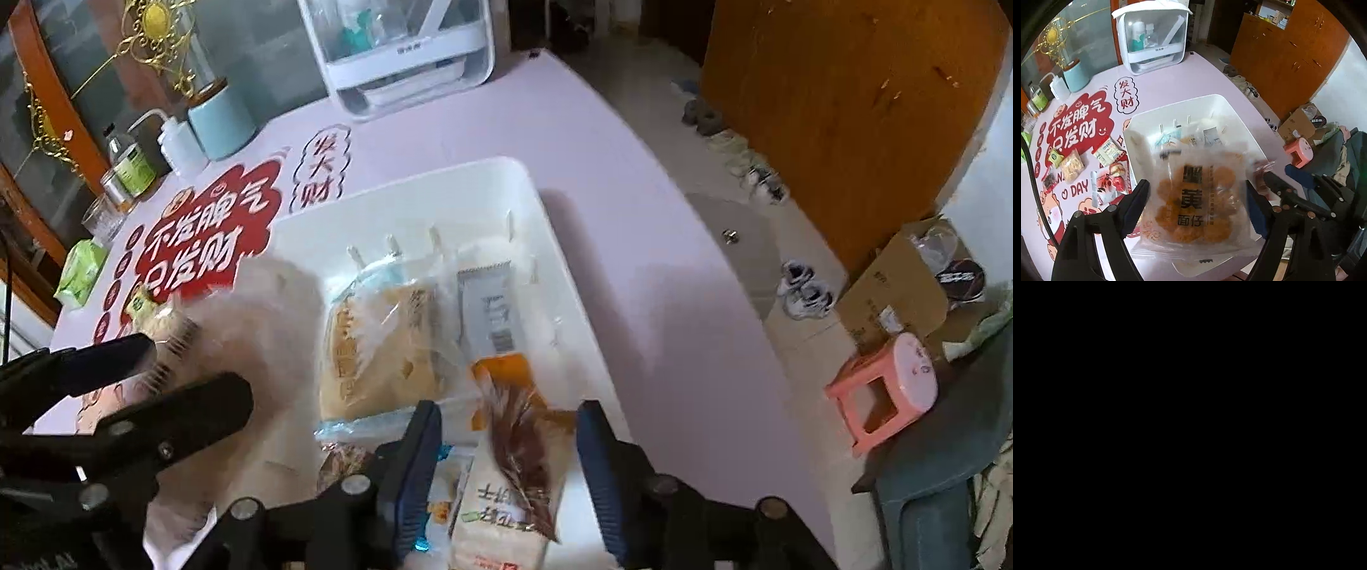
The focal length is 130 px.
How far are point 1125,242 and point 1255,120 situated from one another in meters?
0.509

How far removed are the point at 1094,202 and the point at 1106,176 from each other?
6.6 centimetres

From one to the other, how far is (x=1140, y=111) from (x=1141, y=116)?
0.125 m

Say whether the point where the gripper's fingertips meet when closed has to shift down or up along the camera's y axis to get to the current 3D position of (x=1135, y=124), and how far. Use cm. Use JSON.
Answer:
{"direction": "up", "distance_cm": 8.2}

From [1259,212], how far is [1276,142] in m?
0.387

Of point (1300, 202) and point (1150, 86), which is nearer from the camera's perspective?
point (1300, 202)

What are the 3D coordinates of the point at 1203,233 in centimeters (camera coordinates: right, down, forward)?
(0.7, 6.1, 7.9)

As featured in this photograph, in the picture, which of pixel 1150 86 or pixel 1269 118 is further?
pixel 1269 118

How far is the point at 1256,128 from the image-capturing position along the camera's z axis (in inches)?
15.41

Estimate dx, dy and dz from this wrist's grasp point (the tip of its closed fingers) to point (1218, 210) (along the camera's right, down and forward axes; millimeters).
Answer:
(19, 12, -42)

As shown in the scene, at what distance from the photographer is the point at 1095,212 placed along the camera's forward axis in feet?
0.730

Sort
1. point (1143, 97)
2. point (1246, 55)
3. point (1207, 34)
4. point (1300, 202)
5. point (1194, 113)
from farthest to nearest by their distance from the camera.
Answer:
point (1207, 34), point (1246, 55), point (1143, 97), point (1194, 113), point (1300, 202)

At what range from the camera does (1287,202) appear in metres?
0.097

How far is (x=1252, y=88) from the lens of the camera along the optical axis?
1.598m

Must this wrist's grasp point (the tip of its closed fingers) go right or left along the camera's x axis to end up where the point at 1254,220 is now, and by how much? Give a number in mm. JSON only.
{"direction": "right", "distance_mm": 43}

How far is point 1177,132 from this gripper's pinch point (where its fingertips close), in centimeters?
21.4

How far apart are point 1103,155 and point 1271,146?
475 mm

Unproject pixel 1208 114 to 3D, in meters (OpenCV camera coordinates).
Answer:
(0.044, -0.088, 0.362)

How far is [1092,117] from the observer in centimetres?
33.7

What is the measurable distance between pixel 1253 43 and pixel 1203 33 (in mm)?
1665

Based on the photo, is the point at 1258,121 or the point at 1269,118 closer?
the point at 1258,121

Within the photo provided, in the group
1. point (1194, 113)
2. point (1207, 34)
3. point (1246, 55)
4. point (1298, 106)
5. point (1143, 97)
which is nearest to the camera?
point (1194, 113)

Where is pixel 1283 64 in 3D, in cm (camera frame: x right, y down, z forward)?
(108.6, -98.5, 108.8)

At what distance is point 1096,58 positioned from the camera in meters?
0.413

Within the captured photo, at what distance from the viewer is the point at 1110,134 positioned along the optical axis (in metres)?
0.319

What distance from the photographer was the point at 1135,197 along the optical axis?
0.084m

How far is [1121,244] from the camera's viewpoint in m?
0.044
